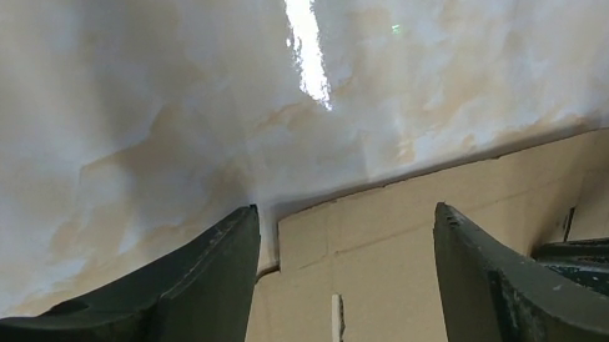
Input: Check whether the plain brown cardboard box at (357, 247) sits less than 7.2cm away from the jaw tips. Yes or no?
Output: Yes
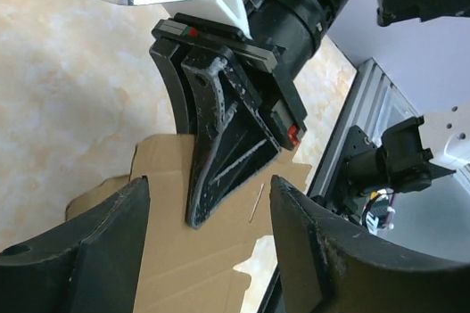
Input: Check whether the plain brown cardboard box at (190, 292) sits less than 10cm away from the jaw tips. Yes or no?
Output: No
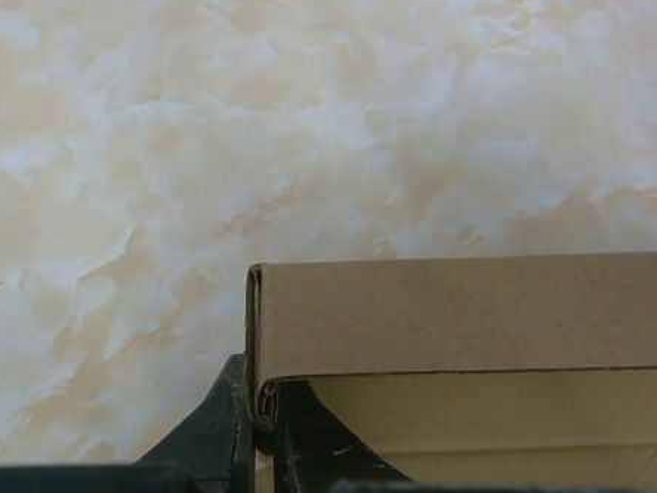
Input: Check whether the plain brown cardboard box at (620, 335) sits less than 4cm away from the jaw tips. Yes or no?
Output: No
